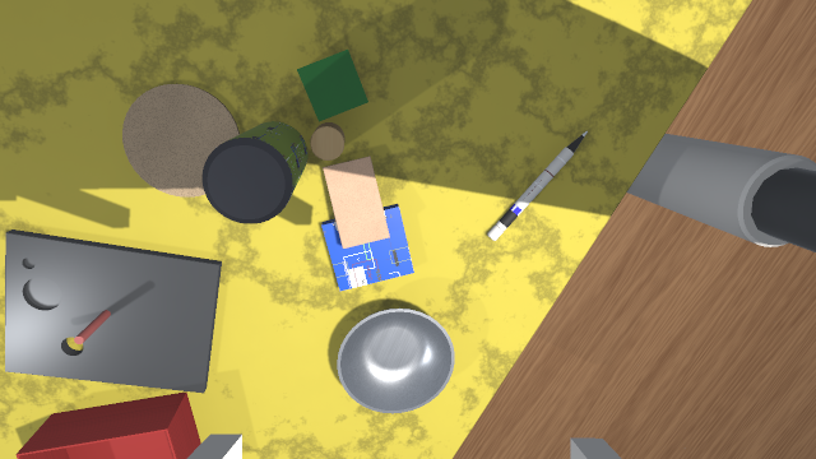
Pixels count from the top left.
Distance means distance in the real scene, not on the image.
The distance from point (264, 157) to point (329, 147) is 0.10 m.
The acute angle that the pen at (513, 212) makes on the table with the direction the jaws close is 50°.
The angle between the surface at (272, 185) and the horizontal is 0°.
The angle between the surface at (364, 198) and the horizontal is 14°.
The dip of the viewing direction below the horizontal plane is 72°.
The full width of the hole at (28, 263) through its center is 0.01 m.
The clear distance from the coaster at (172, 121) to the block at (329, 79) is 0.07 m.
